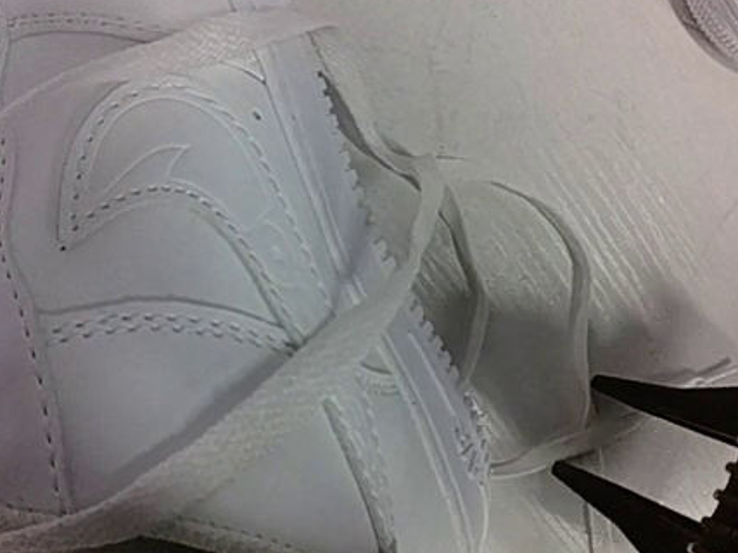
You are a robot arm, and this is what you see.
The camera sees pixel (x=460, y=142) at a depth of 19.1 cm.
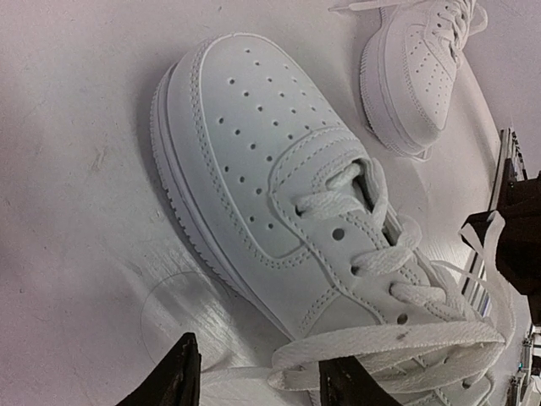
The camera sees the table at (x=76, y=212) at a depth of 11.3 cm.
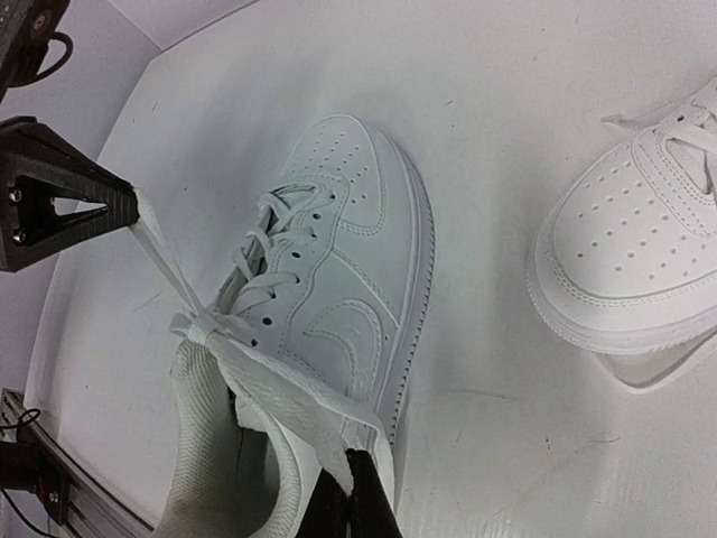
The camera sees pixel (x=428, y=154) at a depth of 26.1 cm.
